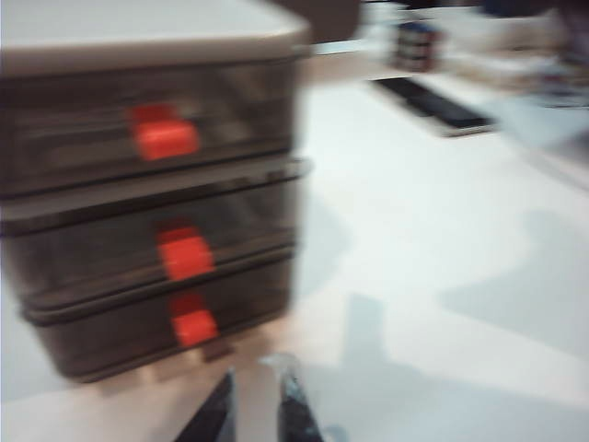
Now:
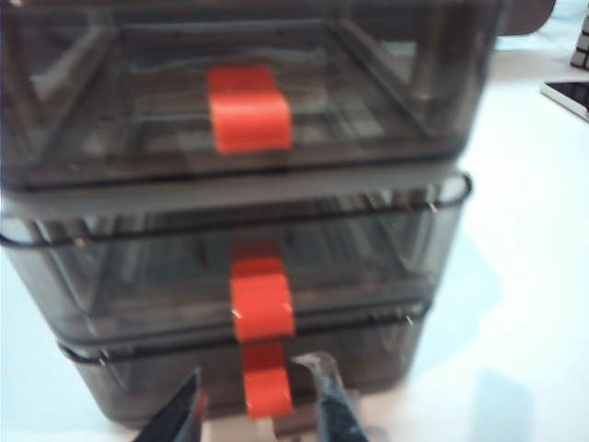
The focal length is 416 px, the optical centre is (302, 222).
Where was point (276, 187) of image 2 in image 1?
[185, 178]
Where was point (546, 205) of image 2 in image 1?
[373, 176]
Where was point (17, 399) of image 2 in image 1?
out of view
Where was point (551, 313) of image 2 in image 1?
[379, 247]
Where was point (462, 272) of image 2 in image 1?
[320, 230]
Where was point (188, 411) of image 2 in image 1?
on the gripper
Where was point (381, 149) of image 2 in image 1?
[249, 147]
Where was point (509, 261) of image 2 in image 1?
[351, 218]
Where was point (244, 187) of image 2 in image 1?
[164, 180]
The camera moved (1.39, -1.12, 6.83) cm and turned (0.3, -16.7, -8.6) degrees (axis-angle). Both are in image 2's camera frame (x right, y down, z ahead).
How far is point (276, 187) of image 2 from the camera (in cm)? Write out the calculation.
In image 1: (185, 178)
Lens distortion: small
With the camera's turn undone = (185, 178) rotated by (-0.3, 16.7, 8.6) degrees = (316, 174)
Parallax in x = 316 - 276 = 40 px
Pixels from centre = 316 - 302 = 14 px
Depth = (focal length · move right - pixels from centre · move ahead) / parallax = (416 · 1.39 - 14 · 6.83) / 40 = (578.24 - 95.62) / 40 = 482.62 / 40 = 12.1 cm
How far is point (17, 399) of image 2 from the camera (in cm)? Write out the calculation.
In image 1: out of view, so can't triangulate
Depth ≈ 17.8 cm
